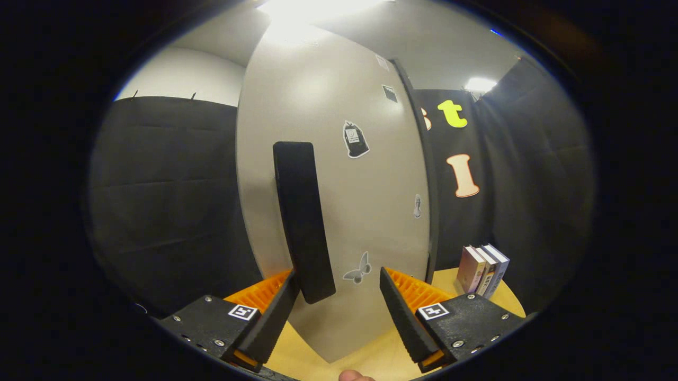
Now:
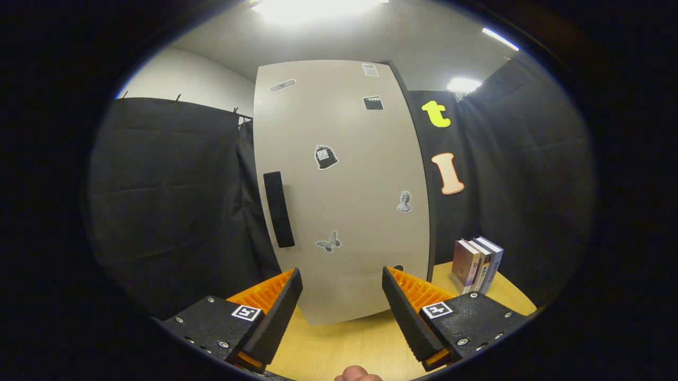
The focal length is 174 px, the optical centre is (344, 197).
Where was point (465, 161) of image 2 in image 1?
[481, 163]
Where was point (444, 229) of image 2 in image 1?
[453, 234]
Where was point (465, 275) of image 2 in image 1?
[469, 283]
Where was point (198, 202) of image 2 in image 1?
[212, 197]
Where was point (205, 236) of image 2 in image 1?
[217, 229]
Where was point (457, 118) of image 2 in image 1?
[474, 118]
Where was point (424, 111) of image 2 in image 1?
[440, 111]
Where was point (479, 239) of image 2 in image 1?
[487, 247]
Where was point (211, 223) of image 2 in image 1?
[223, 217]
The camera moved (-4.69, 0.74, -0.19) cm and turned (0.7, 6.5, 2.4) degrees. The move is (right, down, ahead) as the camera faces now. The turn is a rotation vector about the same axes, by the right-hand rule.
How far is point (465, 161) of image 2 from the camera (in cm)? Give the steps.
Same point in image 1: (481, 163)
Lens distortion: too large to triangulate
Estimated depth ≈ 96.4 cm
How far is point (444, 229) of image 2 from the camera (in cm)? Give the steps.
Same point in image 1: (453, 234)
Lens distortion: too large to triangulate
Estimated depth ≈ 98.7 cm
